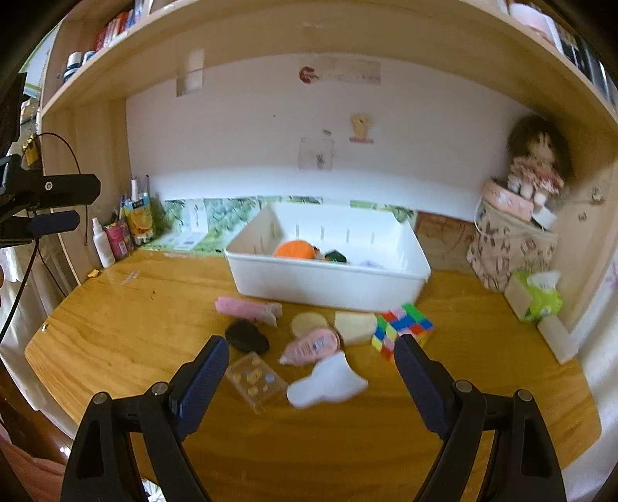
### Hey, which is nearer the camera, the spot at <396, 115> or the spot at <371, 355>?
The spot at <371, 355> sits closer.

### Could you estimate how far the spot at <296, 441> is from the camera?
About 202 mm.

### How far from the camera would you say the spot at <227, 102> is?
Maybe 406 mm.

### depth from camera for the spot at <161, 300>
Looks like 372 mm.

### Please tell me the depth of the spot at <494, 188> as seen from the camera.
That's 373 mm.

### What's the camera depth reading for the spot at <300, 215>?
It's roughly 537 mm from the lens.

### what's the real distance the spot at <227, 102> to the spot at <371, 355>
~570 mm

